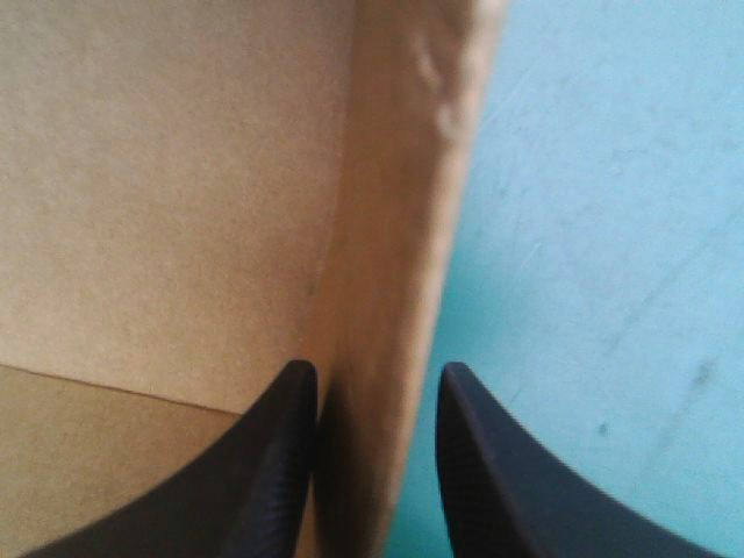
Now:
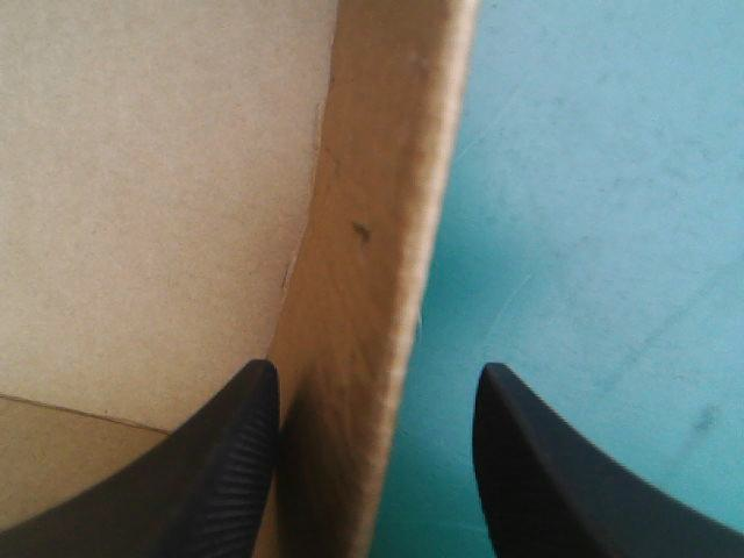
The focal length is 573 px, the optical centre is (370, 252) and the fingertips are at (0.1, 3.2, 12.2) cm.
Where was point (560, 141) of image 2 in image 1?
[564, 118]
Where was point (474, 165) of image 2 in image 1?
[488, 144]
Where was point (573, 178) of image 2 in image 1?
[576, 151]
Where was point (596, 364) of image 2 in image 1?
[601, 324]
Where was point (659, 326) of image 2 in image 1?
[657, 285]
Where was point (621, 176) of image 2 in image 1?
[618, 148]
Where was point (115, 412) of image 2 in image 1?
[158, 390]
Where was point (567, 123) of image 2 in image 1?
[570, 102]
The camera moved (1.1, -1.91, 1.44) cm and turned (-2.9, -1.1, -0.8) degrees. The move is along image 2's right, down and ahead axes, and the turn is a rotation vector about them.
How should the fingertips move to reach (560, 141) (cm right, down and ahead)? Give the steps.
Same point in image 1: (564, 118)
Lens distortion: small
Without the rotation = (564, 118) rotated by (2.9, 1.1, 0.8) degrees = (581, 89)
Parallax in y = 89 − 141 = -52 px
Pixels from centre = 89 − 252 = -163 px
Depth = (focal length × move down − pixels from centre × move ahead) ÷ parallax = (573 × (-1.91) − (-163) × 1.44) ÷ (-52) = (-1094.43 − (-234.72)) ÷ (-52) = -859.71 ÷ (-52) = 16.5 cm
Right of the camera = (x − centre x) × depth ÷ focal length = (560 − 370) × 16.5 ÷ 573 = 5.5 cm
Down from the camera = (y − centre y) × depth ÷ focal length = (141 − 252) × 16.5 ÷ 573 = -3.2 cm
From the fingertips = (right, down, depth) − fingertips = (5.5, -3.2, 16.5) − (0.1, 3.2, 12.2) = (5.4, -6.4, 4.3) cm
Would the fingertips close on that exact spot? no
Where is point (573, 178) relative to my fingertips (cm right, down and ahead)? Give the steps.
Same point in image 1: (576, 151)
Lens distortion: small
Without the rotation = (576, 151) rotated by (2.9, 1.1, 0.8) degrees = (592, 123)
Parallax in y = 123 − 178 = -55 px
Pixels from centre = 123 − 252 = -129 px
Depth = (focal length × move down − pixels from centre × move ahead) ÷ parallax = (573 × (-1.91) − (-129) × 1.44) ÷ (-55) = (-1094.43 − (-185.76)) ÷ (-55) = -908.67 ÷ (-55) = 16.5 cm
Right of the camera = (x − centre x) × depth ÷ focal length = (573 − 370) × 16.5 ÷ 573 = 5.8 cm
Down from the camera = (y − centre y) × depth ÷ focal length = (178 − 252) × 16.5 ÷ 573 = -2.1 cm
From the fingertips = (right, down, depth) − fingertips = (5.8, -2.1, 16.5) − (0.1, 3.2, 12.2) = (5.7, -5.3, 4.3) cm
Would the fingertips close on that exact spot? no
